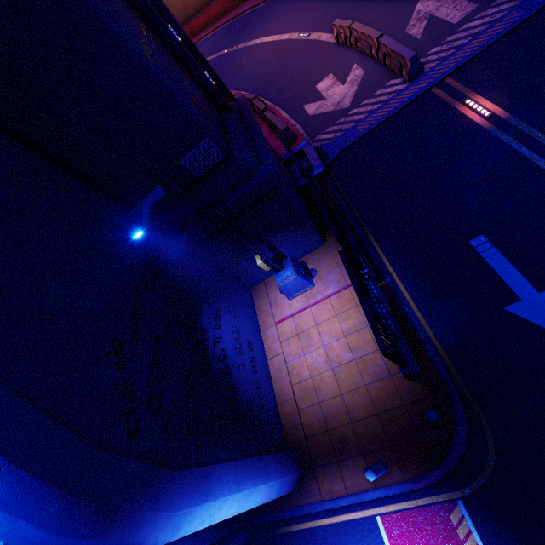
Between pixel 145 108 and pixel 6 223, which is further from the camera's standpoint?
pixel 145 108

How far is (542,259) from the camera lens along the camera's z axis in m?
6.35

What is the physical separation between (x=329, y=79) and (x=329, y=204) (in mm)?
9009

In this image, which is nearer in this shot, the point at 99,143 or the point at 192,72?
the point at 99,143

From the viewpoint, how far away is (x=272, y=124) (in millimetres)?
13711

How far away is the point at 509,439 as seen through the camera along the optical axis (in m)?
5.50

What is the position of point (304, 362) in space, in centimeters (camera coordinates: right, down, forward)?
(98, 276, 837)

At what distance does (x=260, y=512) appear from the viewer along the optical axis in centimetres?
737

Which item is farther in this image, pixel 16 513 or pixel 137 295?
pixel 137 295

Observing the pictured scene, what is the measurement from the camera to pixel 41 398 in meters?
3.73

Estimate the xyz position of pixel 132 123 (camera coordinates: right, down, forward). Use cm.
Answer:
(-294, -313, 571)

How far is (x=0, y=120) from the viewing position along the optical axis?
517 cm

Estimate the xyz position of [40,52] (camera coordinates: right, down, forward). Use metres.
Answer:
(-3.90, -3.70, 4.57)

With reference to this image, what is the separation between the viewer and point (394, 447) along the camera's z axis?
632 centimetres

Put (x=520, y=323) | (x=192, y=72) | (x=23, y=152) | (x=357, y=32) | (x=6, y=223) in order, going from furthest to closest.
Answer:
(x=357, y=32)
(x=192, y=72)
(x=520, y=323)
(x=23, y=152)
(x=6, y=223)

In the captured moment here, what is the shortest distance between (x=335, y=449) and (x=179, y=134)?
8513mm

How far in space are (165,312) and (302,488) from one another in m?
5.72

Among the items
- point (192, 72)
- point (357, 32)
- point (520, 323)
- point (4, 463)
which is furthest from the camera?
point (357, 32)

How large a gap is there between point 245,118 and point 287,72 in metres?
11.3

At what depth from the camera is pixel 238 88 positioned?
64.3 ft

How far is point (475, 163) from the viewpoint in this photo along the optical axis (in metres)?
8.07

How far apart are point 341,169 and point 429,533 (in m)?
10.9

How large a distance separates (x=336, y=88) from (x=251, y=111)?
7129mm
